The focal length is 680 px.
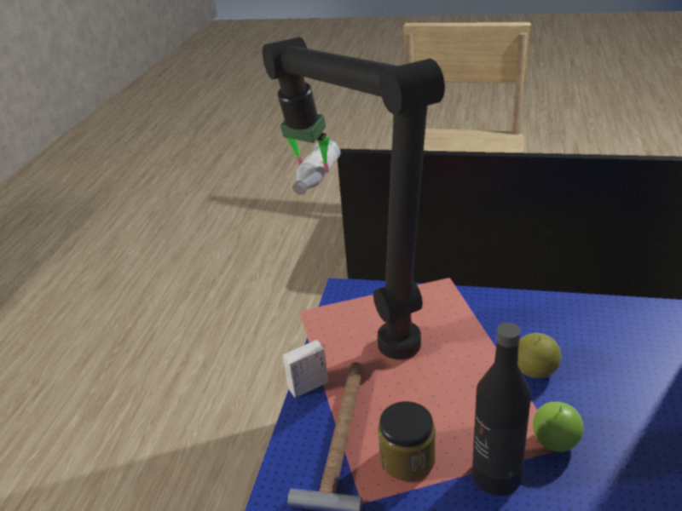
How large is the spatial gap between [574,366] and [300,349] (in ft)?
1.64

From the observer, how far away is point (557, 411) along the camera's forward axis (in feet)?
3.51

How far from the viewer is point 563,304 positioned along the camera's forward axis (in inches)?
54.71

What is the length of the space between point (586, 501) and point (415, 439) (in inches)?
10.66

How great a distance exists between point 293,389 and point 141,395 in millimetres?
1115

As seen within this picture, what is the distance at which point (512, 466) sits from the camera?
1001mm

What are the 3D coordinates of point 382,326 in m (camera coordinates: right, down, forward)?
(0.080, 0.138, 1.324)

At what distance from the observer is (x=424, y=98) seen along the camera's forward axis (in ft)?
3.10

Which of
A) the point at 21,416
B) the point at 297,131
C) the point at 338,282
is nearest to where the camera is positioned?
the point at 297,131

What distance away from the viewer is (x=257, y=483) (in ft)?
3.58

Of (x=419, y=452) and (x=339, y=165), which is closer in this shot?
(x=419, y=452)

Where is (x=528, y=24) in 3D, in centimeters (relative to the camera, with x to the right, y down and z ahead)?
(61.3, -75.9, 224.1)

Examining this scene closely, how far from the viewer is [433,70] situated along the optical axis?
941 millimetres

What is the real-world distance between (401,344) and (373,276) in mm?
507

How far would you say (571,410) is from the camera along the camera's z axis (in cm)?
107.5

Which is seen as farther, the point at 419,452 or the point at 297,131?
the point at 297,131

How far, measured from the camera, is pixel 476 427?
992 mm
